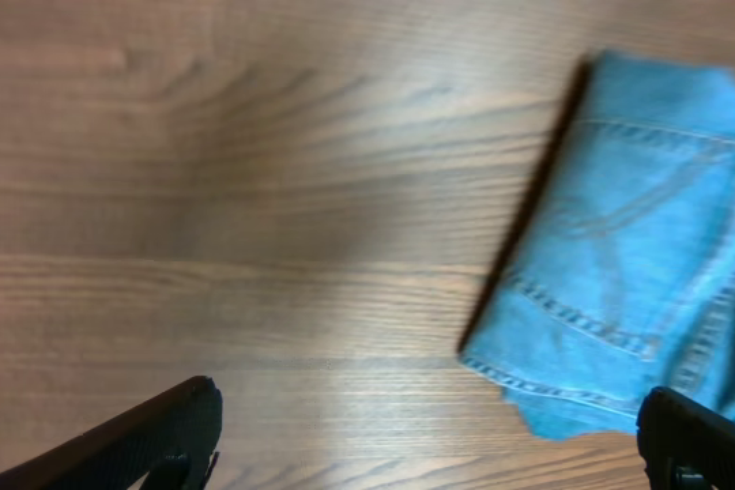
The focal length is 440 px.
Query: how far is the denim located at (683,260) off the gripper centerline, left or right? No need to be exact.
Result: About 15cm to the right, I think.
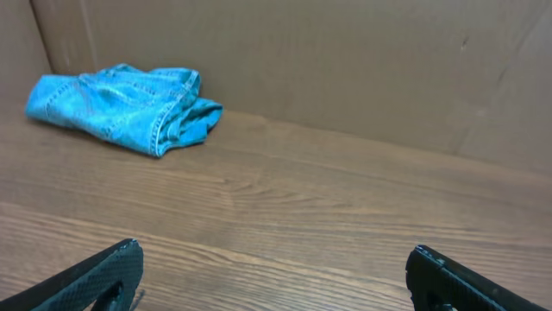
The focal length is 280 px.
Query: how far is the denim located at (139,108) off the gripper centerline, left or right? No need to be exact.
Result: About 22cm to the left, I think.
